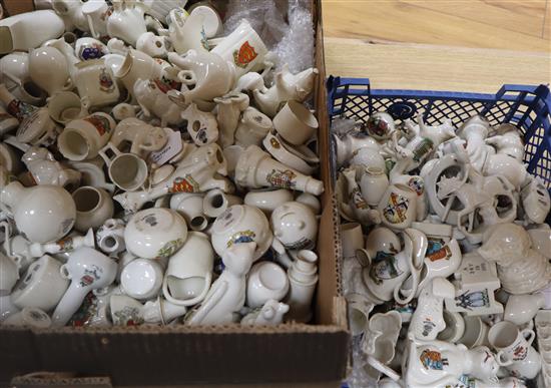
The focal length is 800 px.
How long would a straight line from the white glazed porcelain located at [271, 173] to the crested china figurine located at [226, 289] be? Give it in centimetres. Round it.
Roughly 14 cm in a straight line.
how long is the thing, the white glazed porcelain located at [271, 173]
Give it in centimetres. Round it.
Best guess, 9 cm.
